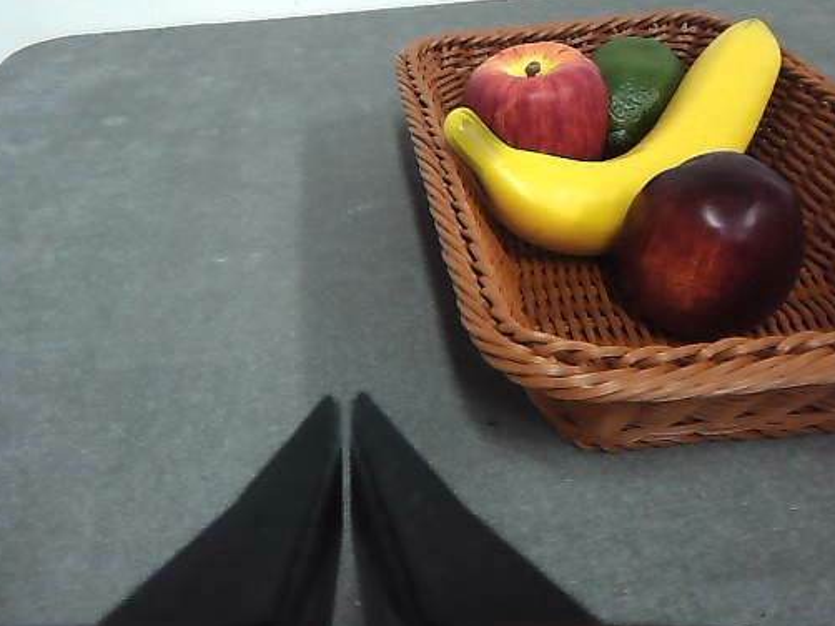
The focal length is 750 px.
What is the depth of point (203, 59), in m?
0.636
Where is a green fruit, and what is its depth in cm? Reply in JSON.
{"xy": [642, 72], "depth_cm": 38.5}
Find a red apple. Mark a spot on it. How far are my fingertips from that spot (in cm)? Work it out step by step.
Where the fingertips would meet: at (353, 417), depth ~ 12.3 cm
Red apple: at (539, 94), depth ~ 33.8 cm
Ahead = object depth - fingertip depth = 33.8 - 12.3 = 21.5 cm
Right of the fingertips ~ 8.5 cm
Down from the fingertips ~ -9.3 cm
Straight-line distance = sqrt(ahead**2 + right**2 + down**2) = sqrt(21.5**2 + 8.5**2 + (-9.3)**2) = 24.9 cm
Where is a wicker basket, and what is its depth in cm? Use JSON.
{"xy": [617, 385], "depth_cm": 20.5}
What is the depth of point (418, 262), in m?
0.363
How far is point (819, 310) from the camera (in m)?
0.300
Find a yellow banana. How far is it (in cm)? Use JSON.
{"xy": [564, 205], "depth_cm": 30.4}
